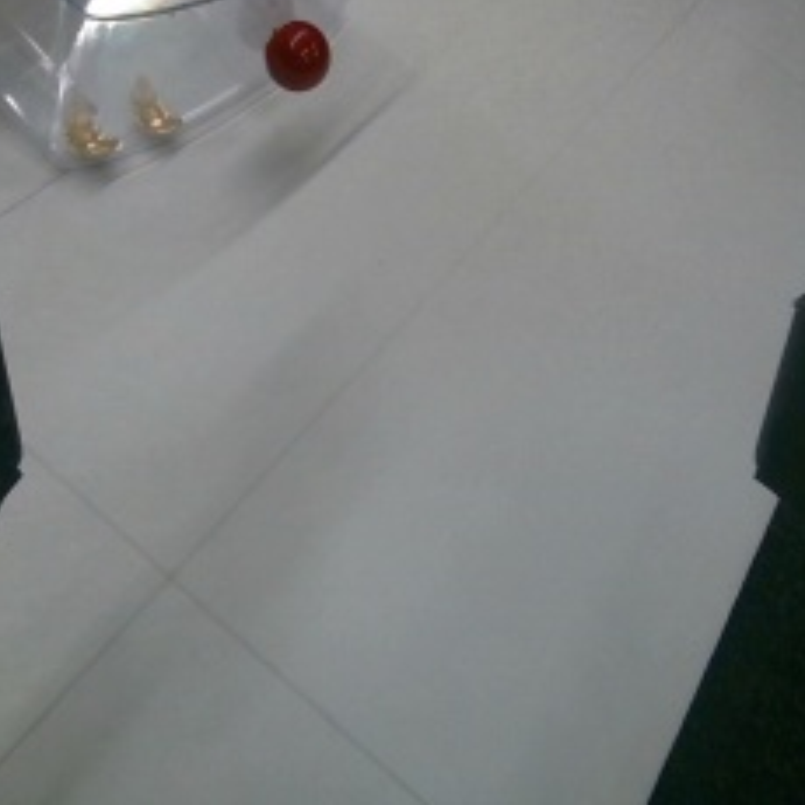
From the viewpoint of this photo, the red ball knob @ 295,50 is 19.2 centimeters away.
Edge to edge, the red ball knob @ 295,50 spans 1.6 centimeters.
